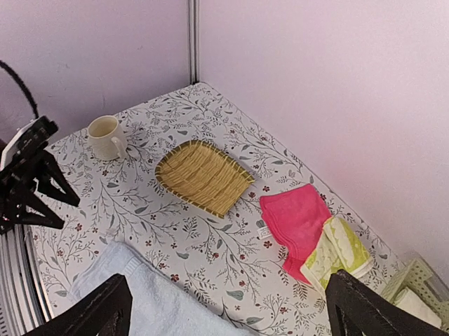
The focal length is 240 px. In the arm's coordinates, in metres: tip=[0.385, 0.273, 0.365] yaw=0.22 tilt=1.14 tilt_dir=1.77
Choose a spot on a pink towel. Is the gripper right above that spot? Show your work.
Pink towel: at (295, 213)
Going straight down, the gripper lands at: (218, 324)
Offset right in the image: about 0.167 m
Offset up in the image: about 0.222 m
Image right, in the arm's axes = (cos(yaw), sin(yaw)) = (cos(0.22), sin(0.22)) = (0.976, 0.218)
Image up, in the arm's axes = (-sin(yaw), cos(yaw)) = (-0.218, 0.976)
Move = offset right * image right + offset up * image up = 0.167 * (0.976, 0.218) + 0.222 * (-0.218, 0.976) = (0.115, 0.253) m
New position = tip + move = (0.385, 0.273) + (0.115, 0.253) = (0.500, 0.526) m
Distance to move = sqrt(0.115^2 + 0.253^2) = 0.278 m
Lined up (within 0.02 m)? 0.278 >= 0.02, so no
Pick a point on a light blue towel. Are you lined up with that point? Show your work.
Light blue towel: at (164, 311)
Going straight down, the gripper lands at: (218, 324)
Offset right in the image: about -0.099 m
Offset up in the image: about 0.021 m
Image right, in the arm's axes = (cos(yaw), sin(yaw)) = (cos(0.22), sin(0.22)) = (0.976, 0.218)
Image up, in the arm's axes = (-sin(yaw), cos(yaw)) = (-0.218, 0.976)
Move = offset right * image right + offset up * image up = -0.099 * (0.976, 0.218) + 0.021 * (-0.218, 0.976) = (-0.101, -0.001) m
New position = tip + move = (0.385, 0.273) + (-0.101, -0.001) = (0.284, 0.272) m
Distance to move = sqrt((-0.101)^2 + (-0.001)^2) = 0.101 m
Lined up (within 0.02 m)? 0.101 >= 0.02, so no
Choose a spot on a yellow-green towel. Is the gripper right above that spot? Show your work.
Yellow-green towel: at (340, 250)
Going straight down, the gripper lands at: (218, 324)
Offset right in the image: about 0.232 m
Offset up in the image: about 0.115 m
Image right, in the arm's axes = (cos(yaw), sin(yaw)) = (cos(0.22), sin(0.22)) = (0.976, 0.218)
Image up, in the arm's axes = (-sin(yaw), cos(yaw)) = (-0.218, 0.976)
Move = offset right * image right + offset up * image up = 0.232 * (0.976, 0.218) + 0.115 * (-0.218, 0.976) = (0.201, 0.163) m
New position = tip + move = (0.385, 0.273) + (0.201, 0.163) = (0.586, 0.436) m
Distance to move = sqrt(0.201^2 + 0.163^2) = 0.259 m
Lined up (within 0.02 m)? 0.259 >= 0.02, so no
